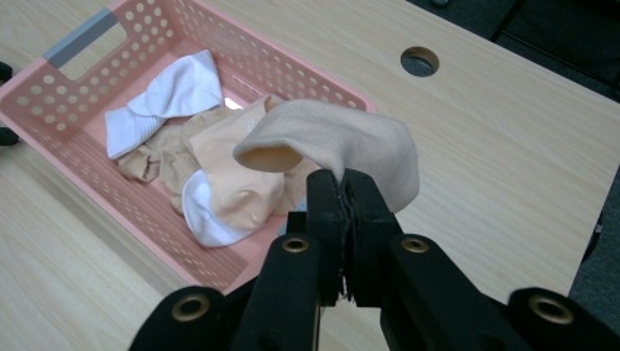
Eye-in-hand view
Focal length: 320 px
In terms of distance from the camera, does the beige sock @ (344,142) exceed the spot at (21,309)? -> No
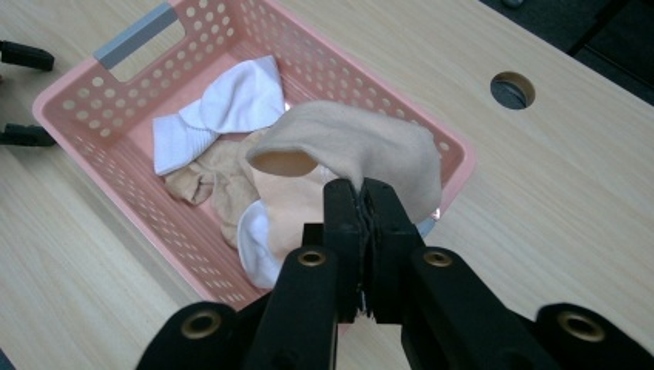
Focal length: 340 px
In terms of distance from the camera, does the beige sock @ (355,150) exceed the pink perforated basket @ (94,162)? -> No
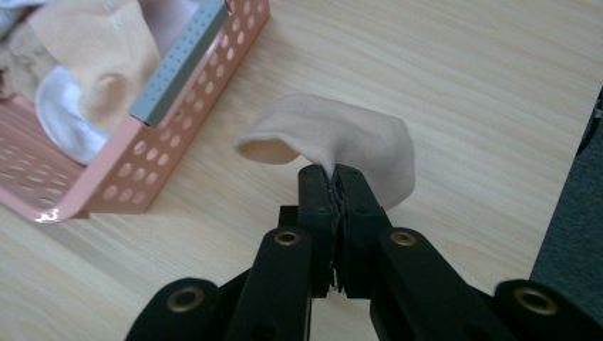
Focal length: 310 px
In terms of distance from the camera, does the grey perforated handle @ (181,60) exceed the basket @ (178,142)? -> No
